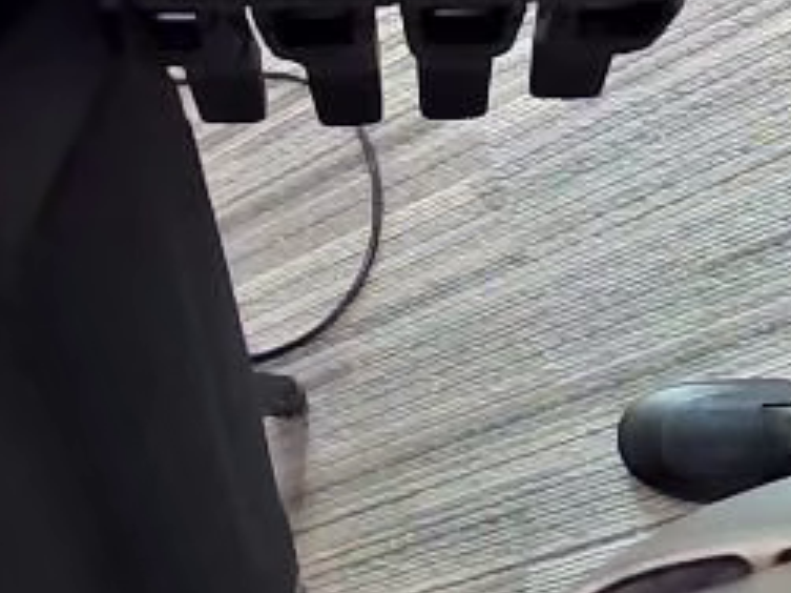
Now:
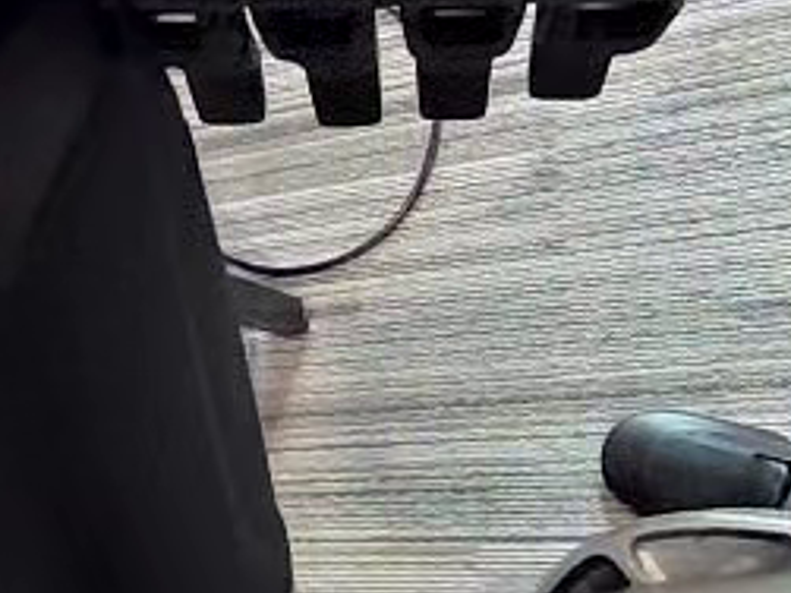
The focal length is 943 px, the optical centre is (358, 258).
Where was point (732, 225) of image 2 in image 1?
[677, 192]
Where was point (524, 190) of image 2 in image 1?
[475, 214]
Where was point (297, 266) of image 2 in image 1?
[280, 346]
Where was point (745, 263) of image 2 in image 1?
[701, 224]
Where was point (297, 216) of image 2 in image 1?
[269, 297]
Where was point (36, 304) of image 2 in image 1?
on the gripper
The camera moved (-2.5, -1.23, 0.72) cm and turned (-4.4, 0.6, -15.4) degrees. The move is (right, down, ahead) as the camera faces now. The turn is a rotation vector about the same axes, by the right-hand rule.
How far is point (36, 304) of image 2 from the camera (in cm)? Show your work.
In image 1: it moves with the camera, so can't triangulate
Depth by eye ≈ 5.2 cm
